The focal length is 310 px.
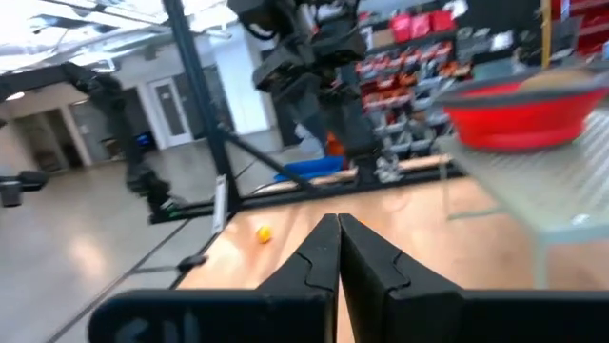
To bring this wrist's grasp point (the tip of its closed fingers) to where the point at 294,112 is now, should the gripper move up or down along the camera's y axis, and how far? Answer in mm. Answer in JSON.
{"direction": "up", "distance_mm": 93}

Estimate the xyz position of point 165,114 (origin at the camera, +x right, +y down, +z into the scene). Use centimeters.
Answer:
(-242.1, -100.5, 526.4)

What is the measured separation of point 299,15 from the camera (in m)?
0.386

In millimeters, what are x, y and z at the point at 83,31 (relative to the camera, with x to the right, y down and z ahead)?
(-3219, -2045, 4379)

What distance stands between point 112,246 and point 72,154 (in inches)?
112.85

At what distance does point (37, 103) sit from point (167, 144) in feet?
6.599

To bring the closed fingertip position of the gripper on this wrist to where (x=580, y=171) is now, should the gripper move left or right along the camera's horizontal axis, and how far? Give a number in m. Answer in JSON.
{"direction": "right", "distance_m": 0.265}

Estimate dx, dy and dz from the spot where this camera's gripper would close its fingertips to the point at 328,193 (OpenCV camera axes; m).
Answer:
(0.051, 0.036, 0.685)

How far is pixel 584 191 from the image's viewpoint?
0.870 feet

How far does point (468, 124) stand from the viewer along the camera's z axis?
1.279ft

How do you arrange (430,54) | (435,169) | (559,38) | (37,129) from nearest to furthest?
(435,169)
(430,54)
(559,38)
(37,129)

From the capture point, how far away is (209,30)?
5.146 meters

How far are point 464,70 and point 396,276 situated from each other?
261.1 centimetres

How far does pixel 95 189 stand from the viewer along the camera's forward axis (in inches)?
211.35

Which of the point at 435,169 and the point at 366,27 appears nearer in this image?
the point at 435,169

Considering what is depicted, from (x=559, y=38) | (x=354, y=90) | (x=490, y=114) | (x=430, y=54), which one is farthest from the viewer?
(x=559, y=38)

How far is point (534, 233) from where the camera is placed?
23.7cm

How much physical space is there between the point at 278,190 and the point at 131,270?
7.641 feet

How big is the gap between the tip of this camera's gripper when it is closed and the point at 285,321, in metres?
0.076

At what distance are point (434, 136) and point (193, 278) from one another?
2.268 meters

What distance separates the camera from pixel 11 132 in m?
4.767

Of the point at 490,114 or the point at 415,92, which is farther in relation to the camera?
the point at 415,92

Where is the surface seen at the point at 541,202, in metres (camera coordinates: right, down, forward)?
(0.208, 0.026, 0.264)

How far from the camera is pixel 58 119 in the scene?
489.4 centimetres

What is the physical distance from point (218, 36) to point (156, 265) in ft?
13.263

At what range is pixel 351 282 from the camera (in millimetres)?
82

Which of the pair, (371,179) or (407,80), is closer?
(371,179)
